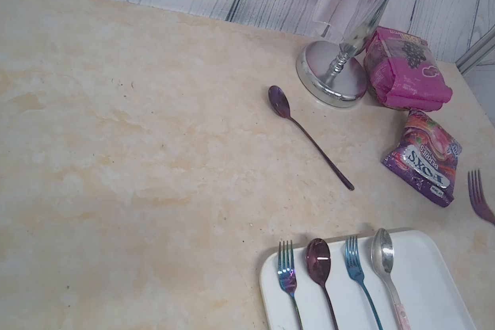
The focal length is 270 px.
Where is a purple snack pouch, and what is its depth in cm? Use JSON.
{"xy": [407, 83], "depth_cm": 47.5}
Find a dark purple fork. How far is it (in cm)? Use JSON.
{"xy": [481, 209], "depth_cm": 48.6}
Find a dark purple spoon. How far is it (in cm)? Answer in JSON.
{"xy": [278, 100], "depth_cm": 42.5}
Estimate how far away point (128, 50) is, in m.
0.394
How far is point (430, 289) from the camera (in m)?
0.380
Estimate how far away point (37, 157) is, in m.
0.295
